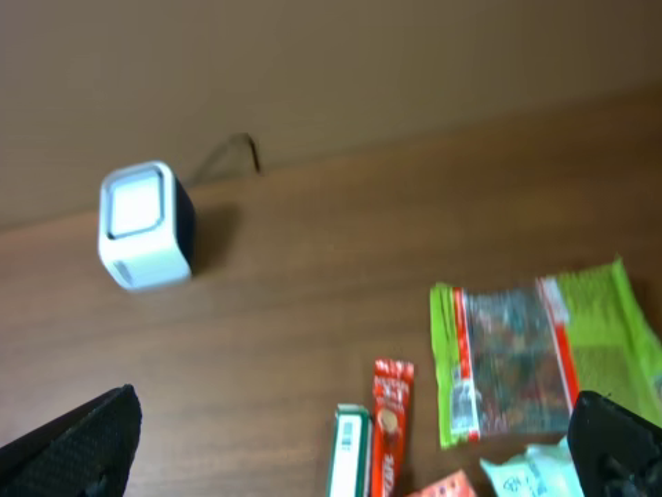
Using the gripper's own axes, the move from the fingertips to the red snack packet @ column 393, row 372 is 1.2 inches right, 7.1 inches down and 8.9 inches forward.
